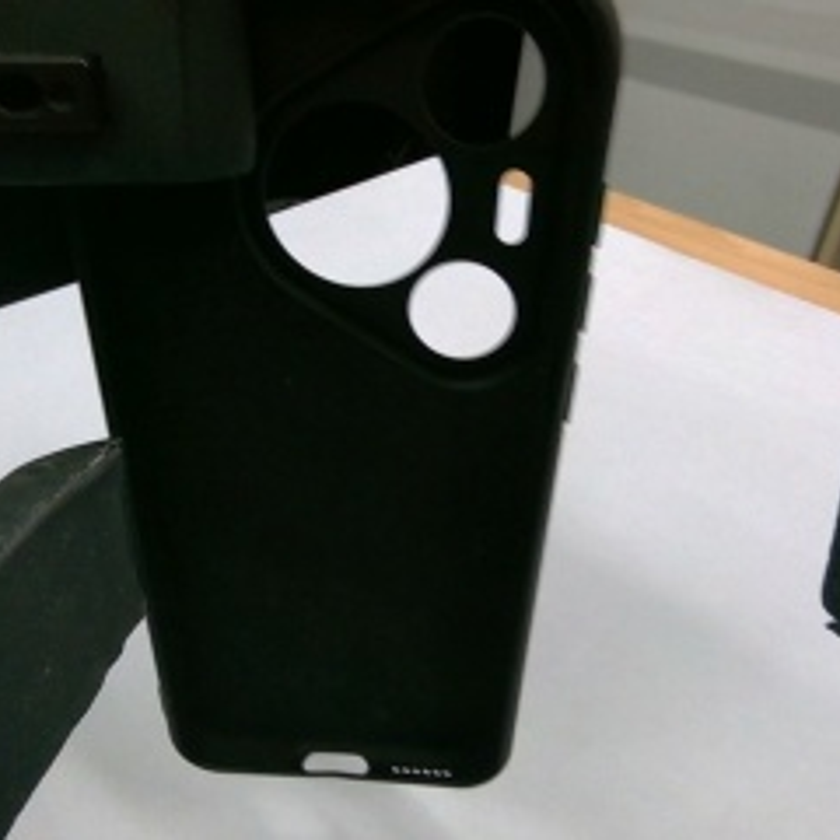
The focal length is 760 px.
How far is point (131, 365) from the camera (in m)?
0.132
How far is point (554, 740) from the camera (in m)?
0.223
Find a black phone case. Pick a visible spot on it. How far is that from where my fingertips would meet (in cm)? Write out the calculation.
Where the fingertips would meet: at (475, 477), depth ≈ 11.2 cm
Black phone case: at (341, 453), depth ≈ 13.6 cm
Forward = object depth - fingertip depth = 13.6 - 11.2 = 2.4 cm
Right of the fingertips ≈ -2.2 cm
Down from the fingertips ≈ -0.3 cm
Straight-line distance = sqrt(forward^2 + right^2 + down^2) = sqrt(2.4^2 + (-2.2)^2 + (-0.3)^2) = 3.3 cm
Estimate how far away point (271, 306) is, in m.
0.125
